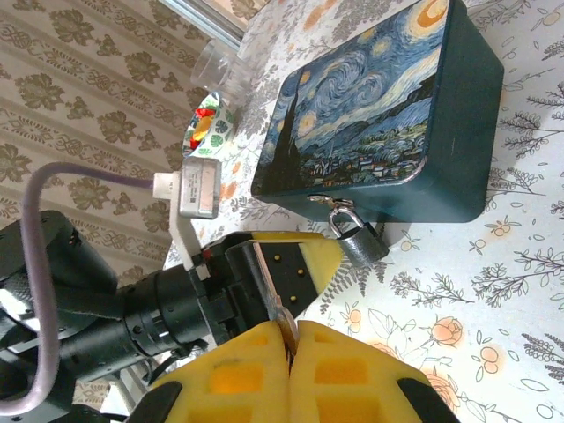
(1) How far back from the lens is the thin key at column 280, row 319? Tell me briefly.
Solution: Close to 89 mm.
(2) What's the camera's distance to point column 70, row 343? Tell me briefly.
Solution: I'd say 221 mm.
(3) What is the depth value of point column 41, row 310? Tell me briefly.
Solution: Estimated at 166 mm.
